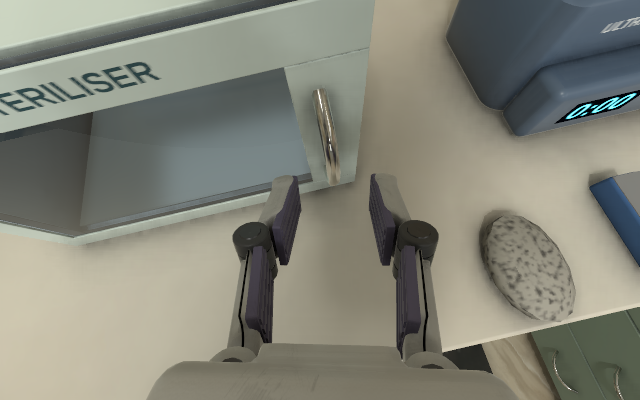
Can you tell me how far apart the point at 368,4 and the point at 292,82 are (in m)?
0.04

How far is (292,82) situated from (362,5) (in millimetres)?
41

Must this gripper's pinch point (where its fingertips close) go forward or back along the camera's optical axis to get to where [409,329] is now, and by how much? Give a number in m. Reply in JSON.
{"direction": "back", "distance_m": 0.062}

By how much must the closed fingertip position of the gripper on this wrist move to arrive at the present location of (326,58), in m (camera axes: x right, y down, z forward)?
(-0.005, -0.065, -0.026)

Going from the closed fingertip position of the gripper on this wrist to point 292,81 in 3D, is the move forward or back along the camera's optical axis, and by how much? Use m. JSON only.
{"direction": "back", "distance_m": 0.018}

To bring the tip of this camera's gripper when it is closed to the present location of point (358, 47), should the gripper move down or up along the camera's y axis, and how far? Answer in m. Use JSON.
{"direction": "up", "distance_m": 0.068}

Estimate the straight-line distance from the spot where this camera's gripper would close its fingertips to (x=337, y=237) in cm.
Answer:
9.7

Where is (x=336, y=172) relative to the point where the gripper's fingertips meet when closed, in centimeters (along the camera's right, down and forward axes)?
(0.2, -2.0, 1.2)

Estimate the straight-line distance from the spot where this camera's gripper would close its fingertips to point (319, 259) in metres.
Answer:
0.10

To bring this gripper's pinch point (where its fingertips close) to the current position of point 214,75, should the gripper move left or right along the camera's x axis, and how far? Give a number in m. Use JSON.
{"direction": "left", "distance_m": 0.051}

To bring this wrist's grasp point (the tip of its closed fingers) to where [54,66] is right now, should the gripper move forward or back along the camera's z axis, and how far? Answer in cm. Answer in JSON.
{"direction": "back", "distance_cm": 4.7}

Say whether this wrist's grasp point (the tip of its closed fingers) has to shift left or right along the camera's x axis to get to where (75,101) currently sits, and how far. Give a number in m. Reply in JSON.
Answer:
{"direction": "left", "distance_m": 0.106}

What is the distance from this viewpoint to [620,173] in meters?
0.23

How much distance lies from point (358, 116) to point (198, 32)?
9.1cm

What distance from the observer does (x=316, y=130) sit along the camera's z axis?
6.13 inches

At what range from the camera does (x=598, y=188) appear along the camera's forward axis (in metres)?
0.22

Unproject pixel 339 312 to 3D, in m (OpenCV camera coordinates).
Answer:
(0.016, 0.091, 0.208)

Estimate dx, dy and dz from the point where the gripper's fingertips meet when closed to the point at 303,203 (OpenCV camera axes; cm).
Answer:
(-2.3, -0.1, 10.6)

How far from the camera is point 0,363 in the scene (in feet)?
0.71

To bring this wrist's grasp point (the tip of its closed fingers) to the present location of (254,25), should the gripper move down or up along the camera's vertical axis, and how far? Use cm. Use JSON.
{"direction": "up", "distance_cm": 6.6}
